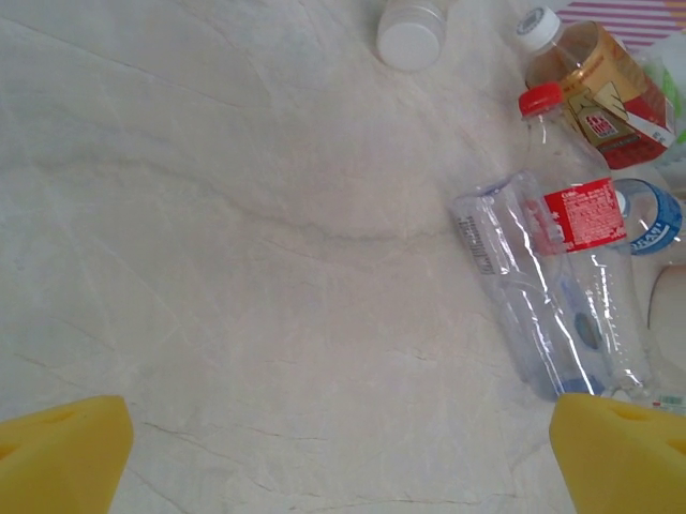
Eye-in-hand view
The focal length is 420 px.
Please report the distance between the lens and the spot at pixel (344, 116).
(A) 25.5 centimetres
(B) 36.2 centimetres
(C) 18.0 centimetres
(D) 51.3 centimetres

(A) 25.5 centimetres

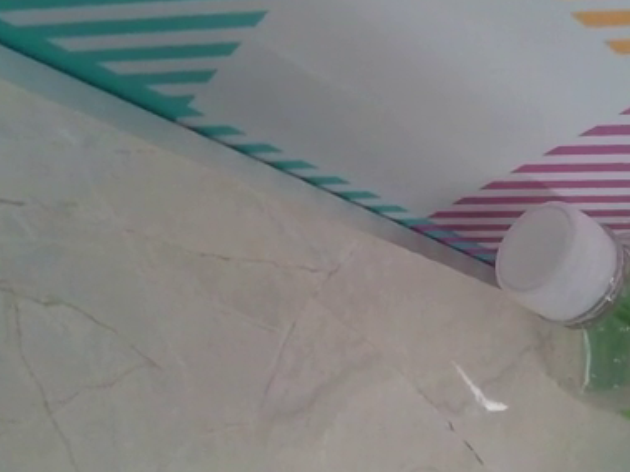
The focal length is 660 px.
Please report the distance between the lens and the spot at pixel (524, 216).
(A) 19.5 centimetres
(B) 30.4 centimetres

(A) 19.5 centimetres

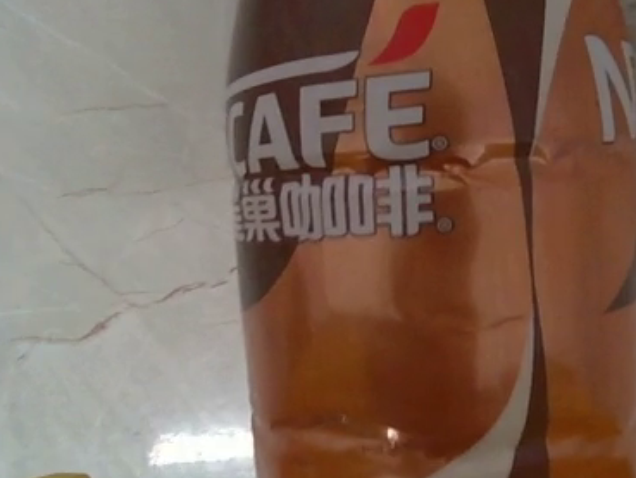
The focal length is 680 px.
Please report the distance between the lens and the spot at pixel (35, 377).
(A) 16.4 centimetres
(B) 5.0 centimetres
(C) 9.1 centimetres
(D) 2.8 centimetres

(A) 16.4 centimetres

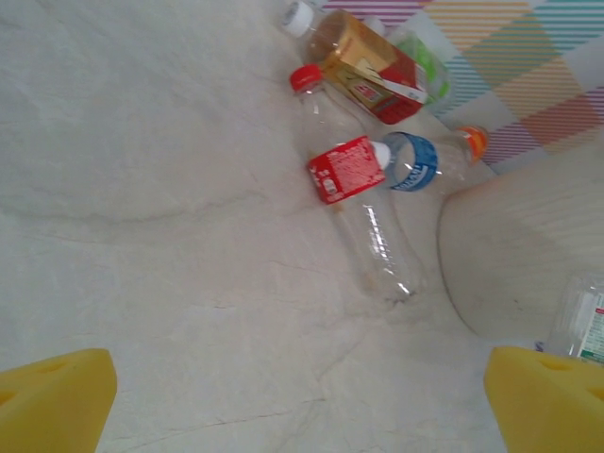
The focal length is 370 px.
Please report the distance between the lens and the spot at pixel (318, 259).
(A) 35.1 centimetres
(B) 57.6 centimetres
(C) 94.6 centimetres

(A) 35.1 centimetres

